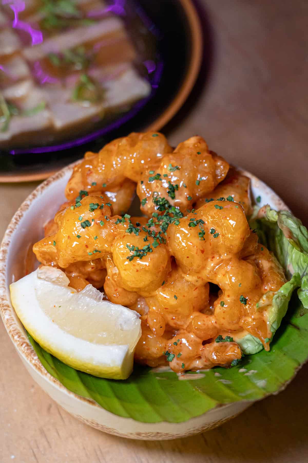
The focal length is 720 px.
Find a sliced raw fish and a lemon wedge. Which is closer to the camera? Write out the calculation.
Sliced raw fish: pixel (72, 39), depth ≈ 50.4 cm
Lemon wedge: pixel (77, 323), depth ≈ 29.9 cm
Compare the depths: 29.9 < 50.4
Closer to the camera: lemon wedge
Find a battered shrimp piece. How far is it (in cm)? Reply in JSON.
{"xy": [117, 163], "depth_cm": 33.9}
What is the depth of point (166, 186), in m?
0.325
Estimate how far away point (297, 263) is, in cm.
31.7
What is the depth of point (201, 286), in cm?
30.7
